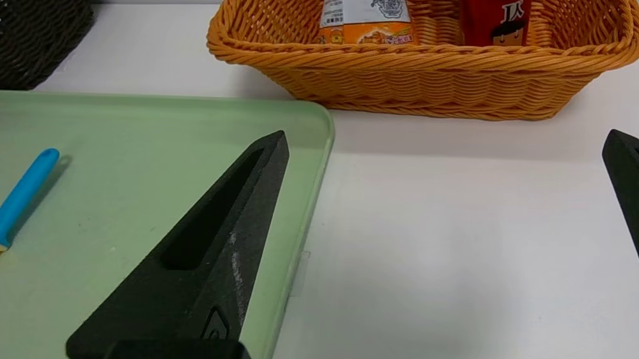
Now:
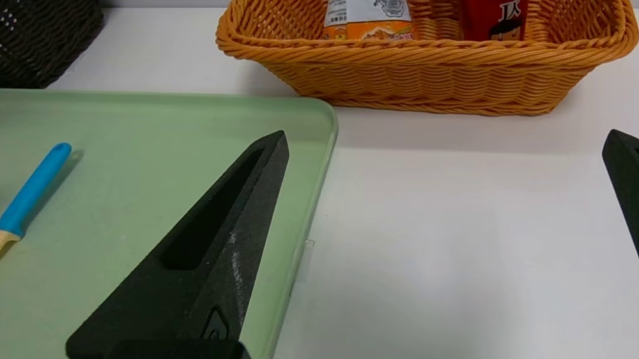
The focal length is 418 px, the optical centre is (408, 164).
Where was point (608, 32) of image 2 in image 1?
[615, 37]
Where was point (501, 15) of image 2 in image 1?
[504, 16]
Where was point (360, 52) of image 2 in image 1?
[357, 58]
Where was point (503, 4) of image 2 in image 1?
[506, 5]
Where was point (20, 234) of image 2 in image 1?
[7, 245]
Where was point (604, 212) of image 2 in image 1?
[609, 222]
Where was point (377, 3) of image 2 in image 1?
[374, 4]
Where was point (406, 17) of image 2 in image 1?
[405, 18]
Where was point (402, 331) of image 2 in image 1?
[400, 348]
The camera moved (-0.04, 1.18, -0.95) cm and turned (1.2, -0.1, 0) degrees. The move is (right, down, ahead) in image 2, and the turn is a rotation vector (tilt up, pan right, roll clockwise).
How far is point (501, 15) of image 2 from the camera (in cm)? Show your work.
Match in image 1: (504, 16)
Lens distortion: small
Corrected for the turn = (504, 16) rotated by (-1.2, 0.1, 0) degrees = (504, 26)
Shift in y = 26 - 15 = 11 px
Pixels from centre = 26 - 164 = -138 px
Depth = (focal length × move down - pixels from centre × move ahead) / shift = (418 × 1.18 - (-138) × (-0.95)) / 11 = (493.24 - 131.1) / 11 = 362.14 / 11 = 32.9 cm
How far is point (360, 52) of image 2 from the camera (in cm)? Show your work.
Match in image 1: (357, 58)
Lens distortion: small
Corrected for the turn = (357, 58) rotated by (-1.2, 0.1, 0) degrees = (358, 67)
Shift in y = 67 - 52 = 15 px
Pixels from centre = 67 - 164 = -97 px
Depth = (focal length × move down - pixels from centre × move ahead) / shift = (418 × 1.18 - (-97) × (-0.95)) / 15 = (493.24 - 92.15) / 15 = 401.09 / 15 = 26.7 cm
